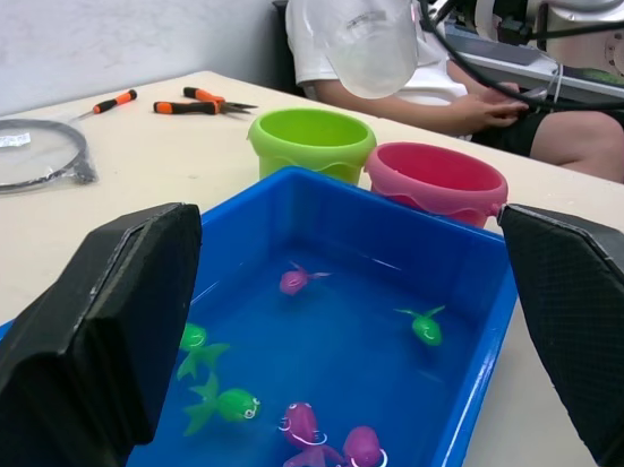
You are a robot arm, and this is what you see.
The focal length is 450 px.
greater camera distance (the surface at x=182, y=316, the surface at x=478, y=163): the surface at x=478, y=163
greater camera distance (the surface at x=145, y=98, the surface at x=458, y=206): the surface at x=145, y=98
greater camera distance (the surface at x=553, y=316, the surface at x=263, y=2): the surface at x=263, y=2
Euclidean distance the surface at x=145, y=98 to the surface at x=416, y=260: 56.3 cm
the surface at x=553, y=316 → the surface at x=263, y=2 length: 98.6 cm
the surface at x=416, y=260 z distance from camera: 32.2 cm
